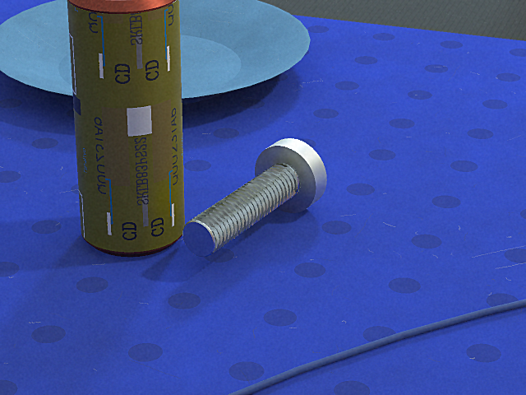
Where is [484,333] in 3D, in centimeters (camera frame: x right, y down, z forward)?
(10.1, 6.2, 66.9)

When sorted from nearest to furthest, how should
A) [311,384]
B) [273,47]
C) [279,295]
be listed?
[311,384]
[279,295]
[273,47]

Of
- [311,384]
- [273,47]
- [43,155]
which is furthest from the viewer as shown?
[273,47]

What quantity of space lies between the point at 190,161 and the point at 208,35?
0.193 meters

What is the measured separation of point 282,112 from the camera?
0.899 m

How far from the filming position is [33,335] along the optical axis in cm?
66.7

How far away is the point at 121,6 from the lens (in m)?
0.673

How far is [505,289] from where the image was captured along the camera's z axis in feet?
2.314

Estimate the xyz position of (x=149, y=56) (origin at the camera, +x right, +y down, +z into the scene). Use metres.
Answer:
(-0.053, -0.066, 0.686)

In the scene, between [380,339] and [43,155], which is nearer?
[380,339]

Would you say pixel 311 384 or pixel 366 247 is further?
pixel 366 247

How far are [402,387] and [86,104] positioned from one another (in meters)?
0.204

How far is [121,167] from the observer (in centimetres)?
70.7

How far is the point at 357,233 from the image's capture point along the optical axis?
757 mm

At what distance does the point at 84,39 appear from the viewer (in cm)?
68.5

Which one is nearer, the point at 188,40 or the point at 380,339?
the point at 380,339

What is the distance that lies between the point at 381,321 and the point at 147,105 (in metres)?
0.150

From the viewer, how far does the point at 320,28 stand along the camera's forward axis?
1.035 metres

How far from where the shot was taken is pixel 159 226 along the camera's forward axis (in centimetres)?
72.7

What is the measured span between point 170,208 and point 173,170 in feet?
0.065

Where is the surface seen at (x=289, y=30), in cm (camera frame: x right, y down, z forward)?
(1.8, -11.1, 97.5)

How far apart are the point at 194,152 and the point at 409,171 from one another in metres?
0.125

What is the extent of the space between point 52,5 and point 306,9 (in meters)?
2.520
